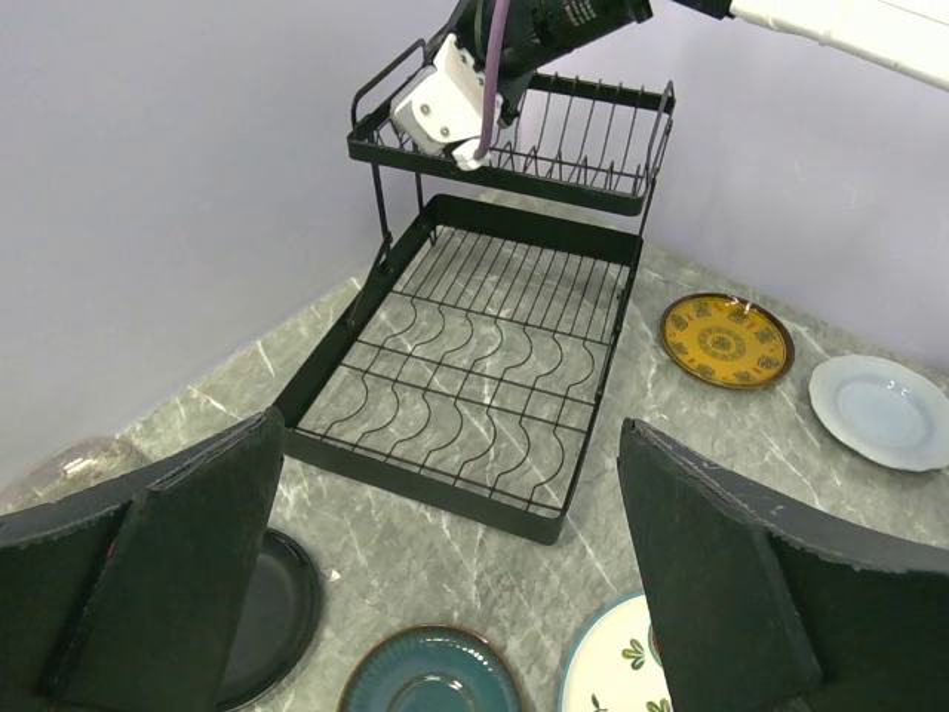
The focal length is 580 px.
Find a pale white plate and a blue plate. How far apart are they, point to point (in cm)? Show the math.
Pale white plate: at (875, 404), depth: about 61.8 cm
Blue plate: at (439, 668), depth: about 45.0 cm
Offset across the image: about 49.8 cm
Depth offset = 61.8 - 45.0 = 16.8 cm
Distance = sqrt(offset across the image^2 + depth offset^2) = sqrt(49.8^2 + 16.8^2) = 52.6 cm
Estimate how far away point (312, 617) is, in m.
0.473
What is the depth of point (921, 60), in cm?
28.4
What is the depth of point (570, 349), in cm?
67.4
